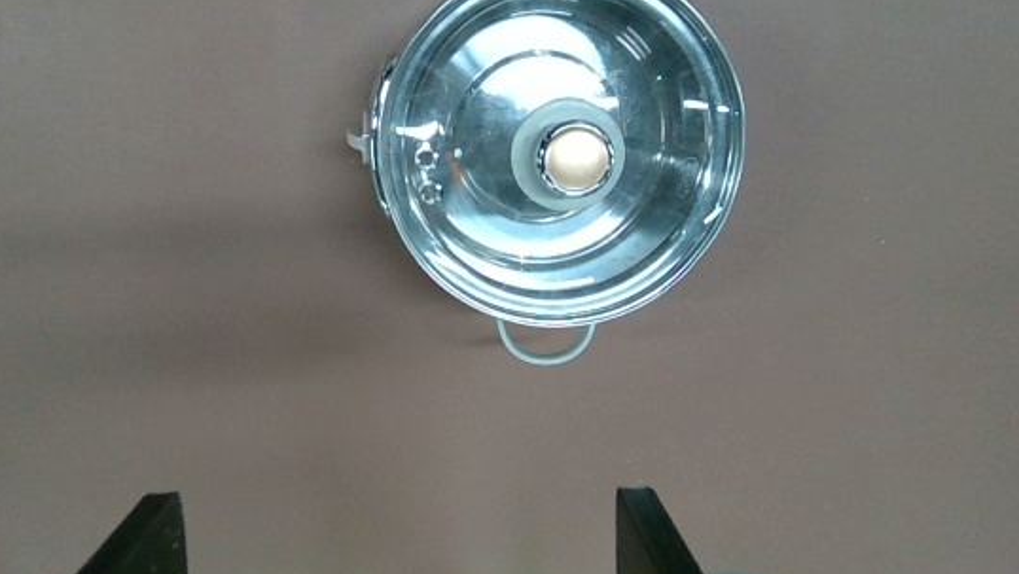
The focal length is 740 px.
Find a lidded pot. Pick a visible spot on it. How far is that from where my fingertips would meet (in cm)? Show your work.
Where the fingertips would meet: at (401, 503), depth ~ 16.4 cm
Lidded pot: at (559, 139), depth ~ 42.8 cm
Ahead = object depth - fingertip depth = 42.8 - 16.4 = 26.4 cm
Right of the fingertips ~ 7.5 cm
Down from the fingertips ~ -11.6 cm
Distance = sqrt(ahead**2 + right**2 + down**2) = sqrt(26.4**2 + 7.5**2 + (-11.6)**2) = 29.8 cm
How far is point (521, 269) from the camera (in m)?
0.551
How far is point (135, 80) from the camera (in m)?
0.588
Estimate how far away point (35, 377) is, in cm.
63.5
